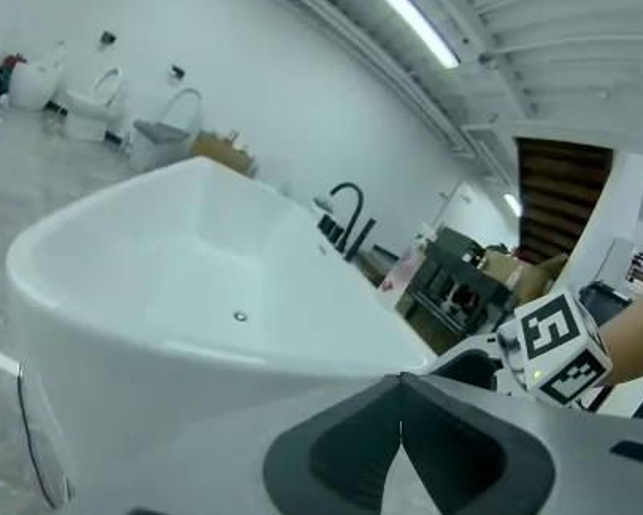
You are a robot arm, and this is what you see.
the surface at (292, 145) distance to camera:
10.1 ft
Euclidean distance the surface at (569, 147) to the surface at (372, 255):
10.4 ft
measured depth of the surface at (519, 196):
8.8 ft
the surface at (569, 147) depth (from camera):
5.3 ft
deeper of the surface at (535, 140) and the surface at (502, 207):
The surface at (502, 207)
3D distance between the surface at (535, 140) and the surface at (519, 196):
3.0 ft
